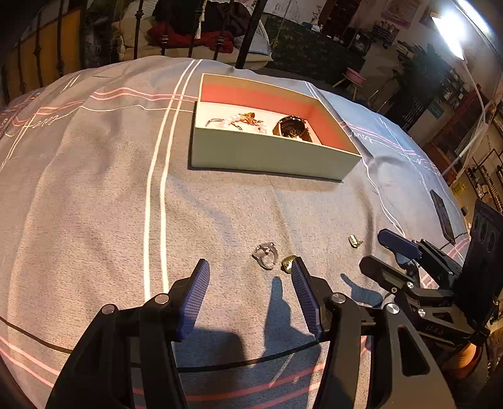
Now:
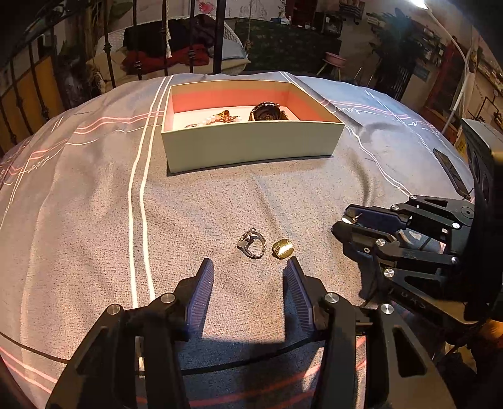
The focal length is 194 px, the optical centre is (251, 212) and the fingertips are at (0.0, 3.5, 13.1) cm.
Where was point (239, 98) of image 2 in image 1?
[265, 102]
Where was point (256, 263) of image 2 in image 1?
[268, 274]
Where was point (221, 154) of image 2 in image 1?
[247, 160]
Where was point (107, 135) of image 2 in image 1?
[126, 107]
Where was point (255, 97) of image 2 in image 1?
[281, 105]
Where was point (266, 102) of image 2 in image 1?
[293, 116]
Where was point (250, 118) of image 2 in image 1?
[276, 128]
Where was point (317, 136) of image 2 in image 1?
[334, 162]
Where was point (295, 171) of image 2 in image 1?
[309, 191]
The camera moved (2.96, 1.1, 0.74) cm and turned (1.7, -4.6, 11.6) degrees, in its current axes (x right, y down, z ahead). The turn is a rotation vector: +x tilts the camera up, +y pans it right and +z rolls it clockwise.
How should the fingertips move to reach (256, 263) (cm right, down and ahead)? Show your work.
Match in image 1: (268, 274)
Lens distortion: small
With the camera's turn undone = (268, 274) rotated by (-1.7, 4.6, -11.6) degrees = (297, 275)
Parallax in x = 297 − 256 = 41 px
Pixels from centre = 297 − 251 = 46 px
Depth = (focal length × move right − pixels from centre × move ahead) ÷ parallax = (194 × 2.96 − 46 × 0.74) ÷ 41 = (574.24 − 34.04) ÷ 41 = 540.2 ÷ 41 = 13.2 cm
Right of the camera = (x − centre x) × depth ÷ focal length = (256 − 251) × 13.2 ÷ 194 = 0.3 cm
Down from the camera = (y − centre y) × depth ÷ focal length = (263 − 212) × 13.2 ÷ 194 = 3.5 cm
From the fingertips = (right, down, depth) − fingertips = (0.3, 3.5, 13.2) − (0.0, 3.5, 13.1) = (0.3, 0.0, 0.1) cm
Is that point where the fingertips would close? yes
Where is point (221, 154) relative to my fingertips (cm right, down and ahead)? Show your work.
Match in image 1: (247, 160)
Lens distortion: small
With the camera's turn undone = (247, 160) rotated by (-1.7, 4.6, -11.6) degrees = (253, 166)
Parallax in x = 253 − 221 = 32 px
Pixels from centre = 253 − 251 = 2 px
Depth = (focal length × move right − pixels from centre × move ahead) ÷ parallax = (194 × 2.96 − 2 × 0.74) ÷ 32 = (574.24 − 1.48) ÷ 32 = 572.76 ÷ 32 = 17.9 cm
Right of the camera ≈ -2.8 cm
Down from the camera ≈ -5.6 cm
From the fingertips = (right, down, depth) − fingertips = (-2.8, -5.6, 17.9) − (0.0, 3.5, 13.1) = (-2.8, -9.1, 4.8) cm
Is that point where the fingertips would close? no
